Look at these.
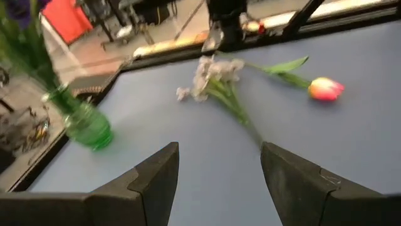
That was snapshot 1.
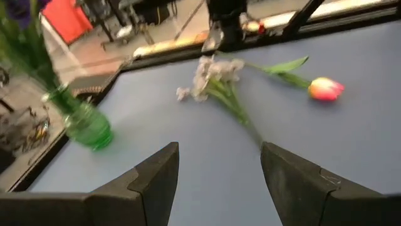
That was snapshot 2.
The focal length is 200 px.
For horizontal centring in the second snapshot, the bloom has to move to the left.
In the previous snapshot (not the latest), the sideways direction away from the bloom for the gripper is left.
